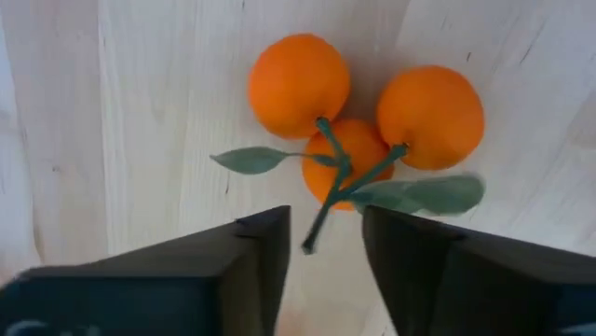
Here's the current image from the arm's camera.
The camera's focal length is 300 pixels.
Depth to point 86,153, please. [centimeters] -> 16.5
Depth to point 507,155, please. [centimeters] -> 15.1
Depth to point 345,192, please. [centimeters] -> 11.7
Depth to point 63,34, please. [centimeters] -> 14.3
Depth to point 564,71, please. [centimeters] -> 13.5
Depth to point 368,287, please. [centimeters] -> 18.7
